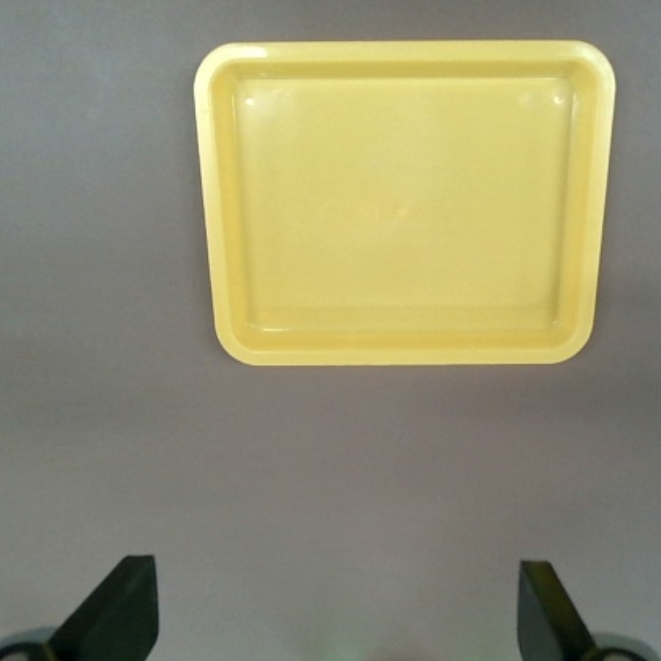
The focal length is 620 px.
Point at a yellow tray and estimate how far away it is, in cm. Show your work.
Pixel: (405, 193)
Opposite edges: (206, 204), (603, 201)
Span in the image = √((603 - 206)² + (204 - 201)²) = 397 px
True span ≈ 33.2 cm
Distance from the camera = focal length · true span / span in the image = 620 · 33.2 / 397 = 51.8 cm
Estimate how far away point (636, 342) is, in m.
0.575
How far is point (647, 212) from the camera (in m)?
0.539
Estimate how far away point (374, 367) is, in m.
0.584
